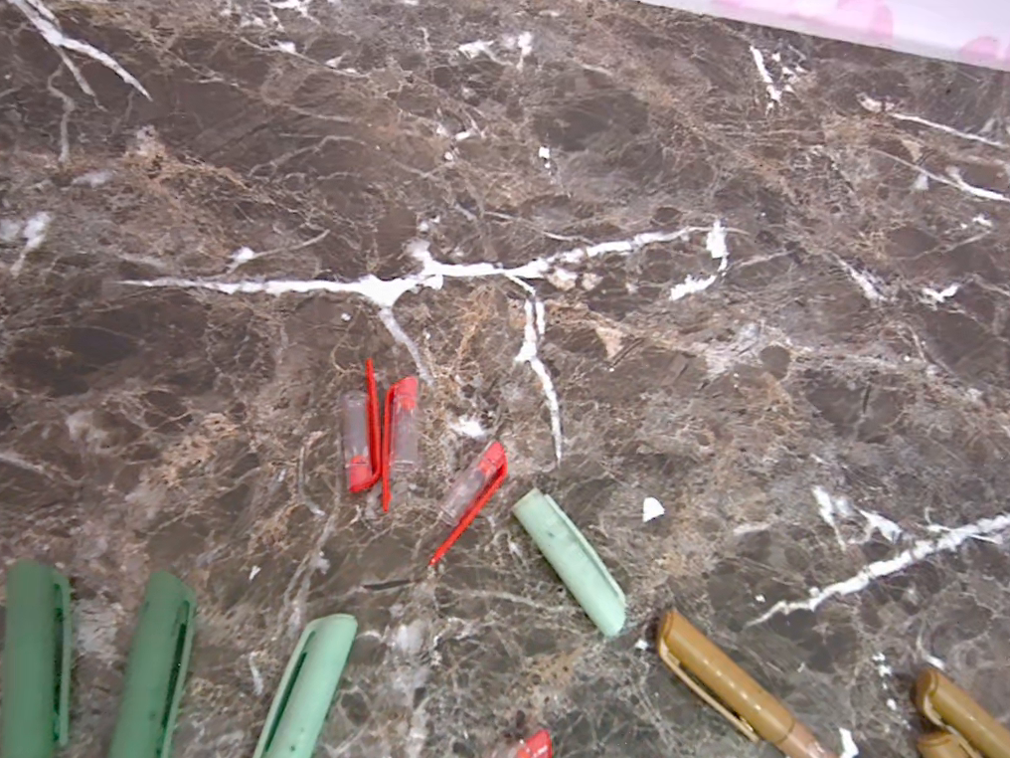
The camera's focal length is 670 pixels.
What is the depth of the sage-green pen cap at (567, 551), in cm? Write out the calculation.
Physical size ~ 5.9 cm
Edges: (526, 495), (624, 628)
Size in pixels = sqrt((624 - 526)**2 + (628 - 495)**2) = 165 px
Depth = focal length * physical size / size in pixels = 670 * 5.9 / 165 = 24.0 cm
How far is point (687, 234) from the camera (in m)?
0.338
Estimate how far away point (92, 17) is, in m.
0.305
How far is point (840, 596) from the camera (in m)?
0.285
